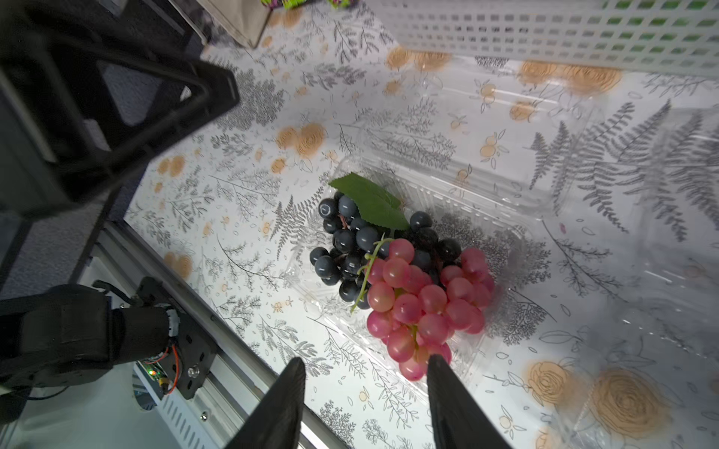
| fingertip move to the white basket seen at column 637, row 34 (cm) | 18.5 right, then 12.1 up, then 14.5 forward |
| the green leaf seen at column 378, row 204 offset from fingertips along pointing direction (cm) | 13.1 |
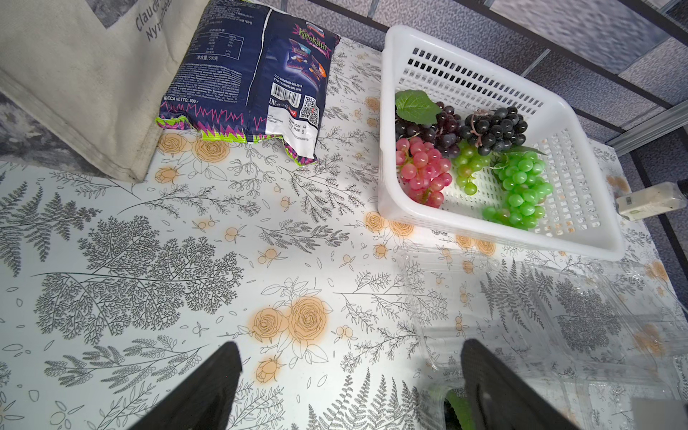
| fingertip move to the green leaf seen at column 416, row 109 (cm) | 9.9 right, then 5.6 up, then 30.7 forward |
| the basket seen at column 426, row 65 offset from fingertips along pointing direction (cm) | 34.8 |
